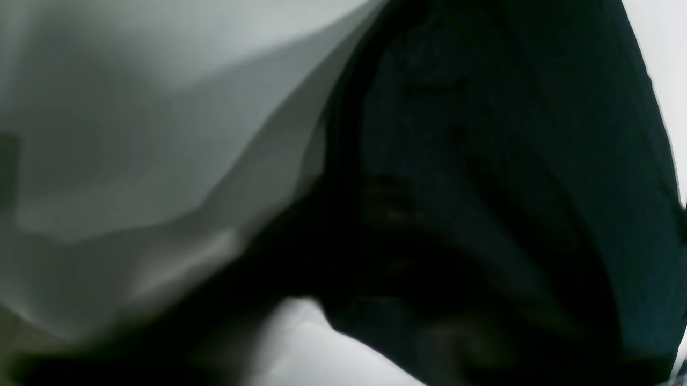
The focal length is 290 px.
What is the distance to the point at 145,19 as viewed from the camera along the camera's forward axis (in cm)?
9.6

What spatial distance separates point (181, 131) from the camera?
105 mm

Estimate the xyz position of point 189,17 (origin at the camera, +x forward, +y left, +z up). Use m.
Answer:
(0.100, 0.055, 0.062)

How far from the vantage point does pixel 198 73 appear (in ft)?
0.34

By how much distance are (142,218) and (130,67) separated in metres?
0.05

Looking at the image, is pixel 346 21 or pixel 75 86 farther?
pixel 346 21

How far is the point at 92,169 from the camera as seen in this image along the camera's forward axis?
0.326 ft

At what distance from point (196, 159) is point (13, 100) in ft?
0.17

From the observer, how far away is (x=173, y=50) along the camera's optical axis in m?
0.10

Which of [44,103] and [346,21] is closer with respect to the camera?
[44,103]

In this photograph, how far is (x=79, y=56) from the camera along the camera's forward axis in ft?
0.29

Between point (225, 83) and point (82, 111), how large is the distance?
0.05m

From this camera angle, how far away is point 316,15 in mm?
121

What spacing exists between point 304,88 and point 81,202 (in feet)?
0.30

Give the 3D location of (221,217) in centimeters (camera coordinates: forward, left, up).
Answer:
(12.0, 5.2, -0.9)

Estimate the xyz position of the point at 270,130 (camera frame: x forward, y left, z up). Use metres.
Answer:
(0.120, 0.032, 0.027)

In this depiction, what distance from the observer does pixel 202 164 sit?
112 mm

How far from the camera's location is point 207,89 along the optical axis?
106 mm

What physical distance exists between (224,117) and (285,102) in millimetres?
25
